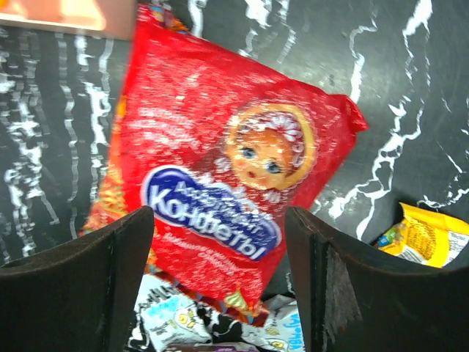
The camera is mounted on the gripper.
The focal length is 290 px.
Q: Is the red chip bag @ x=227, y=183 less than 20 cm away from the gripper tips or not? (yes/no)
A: yes
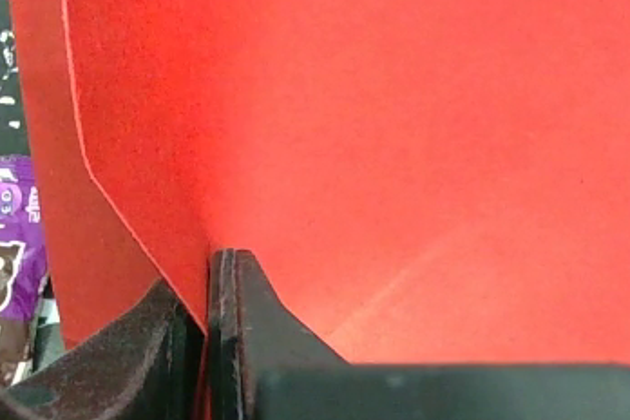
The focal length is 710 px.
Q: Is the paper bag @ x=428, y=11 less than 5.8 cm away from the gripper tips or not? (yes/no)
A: no
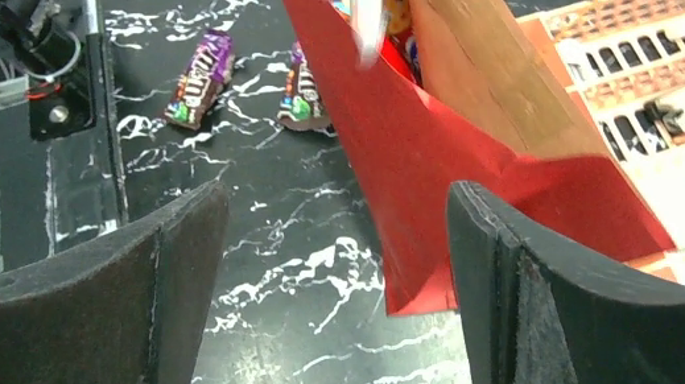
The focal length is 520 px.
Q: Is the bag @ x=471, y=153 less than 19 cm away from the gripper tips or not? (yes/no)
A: yes
